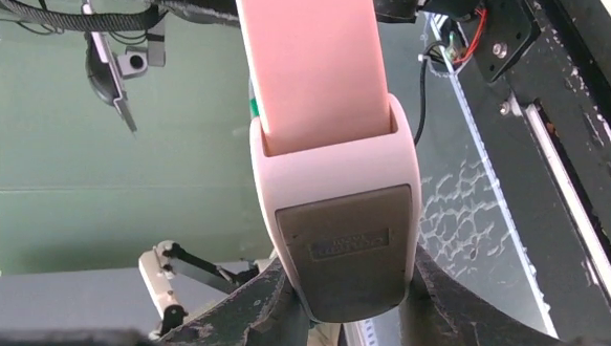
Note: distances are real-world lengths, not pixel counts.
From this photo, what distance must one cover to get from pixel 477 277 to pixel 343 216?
0.403 meters

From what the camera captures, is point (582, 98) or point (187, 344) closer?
point (187, 344)

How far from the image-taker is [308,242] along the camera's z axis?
8.8 centimetres

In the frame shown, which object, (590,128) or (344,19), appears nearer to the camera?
(344,19)

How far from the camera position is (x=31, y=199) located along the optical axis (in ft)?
5.654

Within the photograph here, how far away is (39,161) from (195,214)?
0.564 m

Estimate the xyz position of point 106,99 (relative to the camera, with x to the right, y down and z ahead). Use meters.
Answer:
(-0.288, -0.107, 0.701)

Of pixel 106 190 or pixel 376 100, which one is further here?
pixel 106 190

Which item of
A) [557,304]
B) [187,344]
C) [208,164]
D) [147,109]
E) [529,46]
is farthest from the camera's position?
[208,164]

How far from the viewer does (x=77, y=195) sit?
1.754 m

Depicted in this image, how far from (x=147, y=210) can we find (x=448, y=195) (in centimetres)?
156.6

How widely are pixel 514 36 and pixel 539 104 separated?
6.7 centimetres

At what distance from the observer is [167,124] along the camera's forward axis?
5.654 feet

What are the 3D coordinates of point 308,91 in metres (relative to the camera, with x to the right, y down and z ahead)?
(0.001, -0.014, 0.079)

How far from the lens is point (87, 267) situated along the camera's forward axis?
188.0 centimetres

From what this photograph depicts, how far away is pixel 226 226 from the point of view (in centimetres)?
197.5

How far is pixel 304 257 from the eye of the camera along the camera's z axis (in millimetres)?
92

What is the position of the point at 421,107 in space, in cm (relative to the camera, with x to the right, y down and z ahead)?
(14.0, -7.9, 53.2)

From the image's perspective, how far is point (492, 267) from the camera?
1.368ft

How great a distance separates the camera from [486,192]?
1.397ft

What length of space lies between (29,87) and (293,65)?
5.809 feet

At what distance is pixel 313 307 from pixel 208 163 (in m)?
1.760

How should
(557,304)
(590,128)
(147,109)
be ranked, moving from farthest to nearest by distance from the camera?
(147,109)
(557,304)
(590,128)
